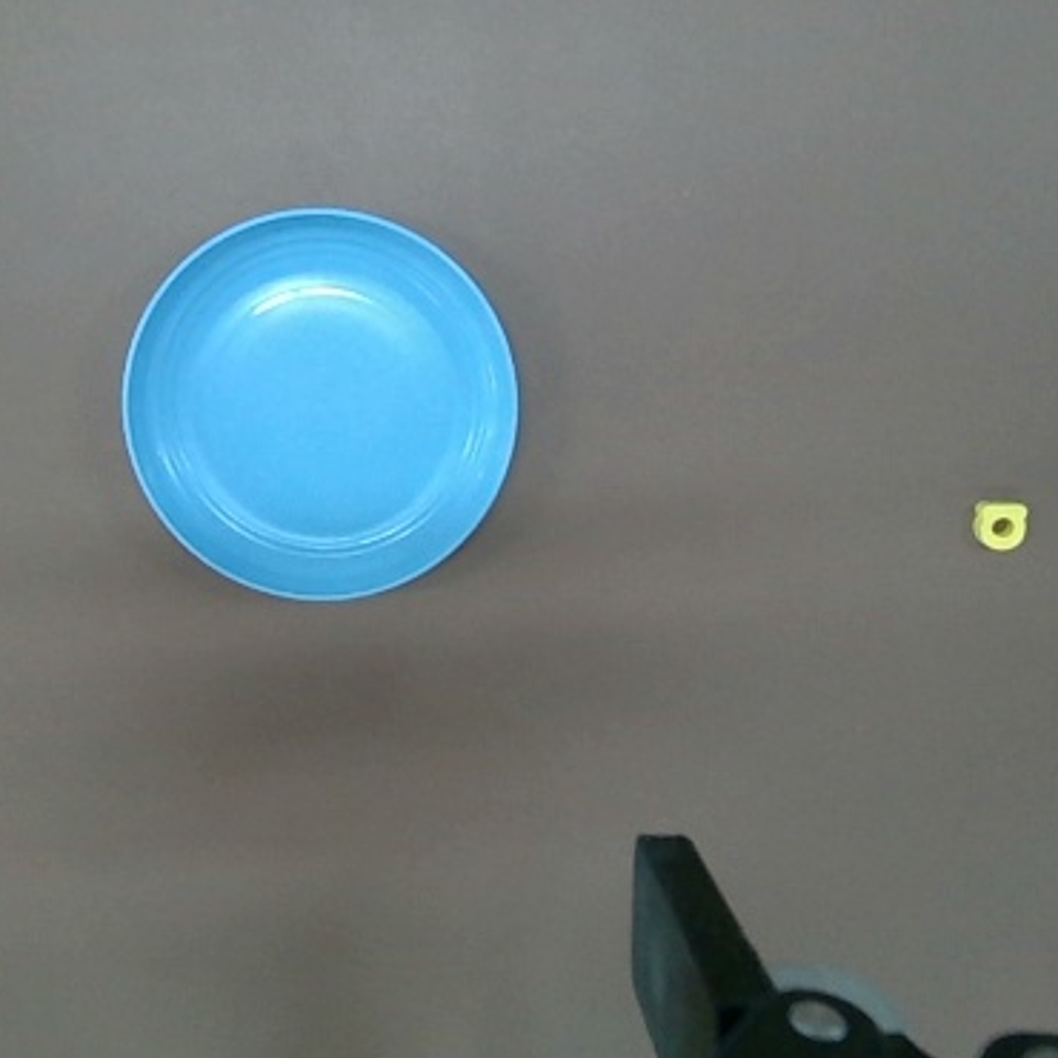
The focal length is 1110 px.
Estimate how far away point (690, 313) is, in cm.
57.0
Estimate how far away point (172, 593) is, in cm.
59.3
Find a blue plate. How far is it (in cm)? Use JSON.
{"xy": [318, 373], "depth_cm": 57.0}
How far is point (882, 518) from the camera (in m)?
0.59
